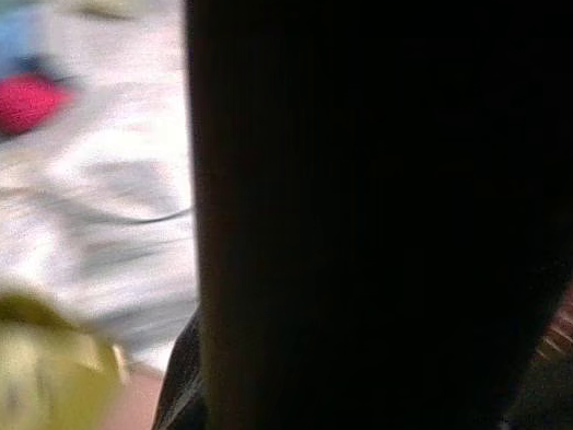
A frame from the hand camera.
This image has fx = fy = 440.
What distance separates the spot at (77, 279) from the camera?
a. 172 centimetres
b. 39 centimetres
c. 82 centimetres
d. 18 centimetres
c
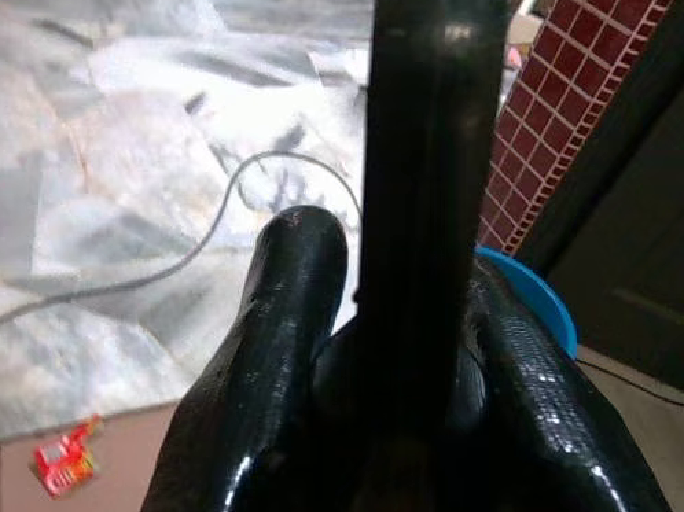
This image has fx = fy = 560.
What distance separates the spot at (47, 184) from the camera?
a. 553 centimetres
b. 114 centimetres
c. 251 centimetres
b
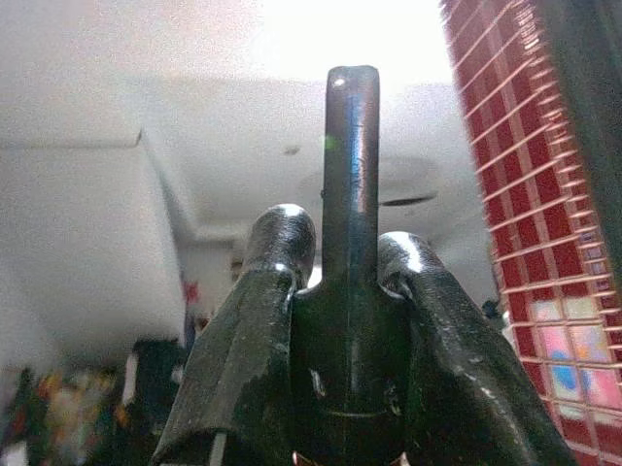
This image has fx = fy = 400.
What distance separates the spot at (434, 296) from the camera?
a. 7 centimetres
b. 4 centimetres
a
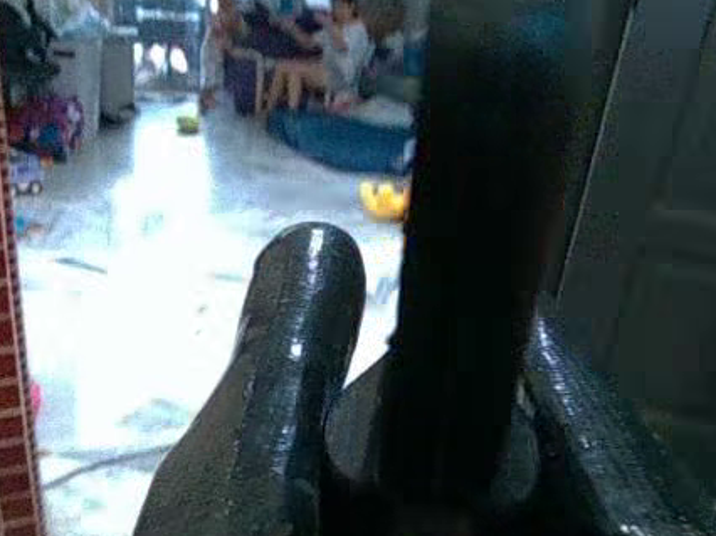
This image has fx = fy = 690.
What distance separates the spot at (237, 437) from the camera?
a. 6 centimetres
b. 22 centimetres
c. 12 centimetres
a
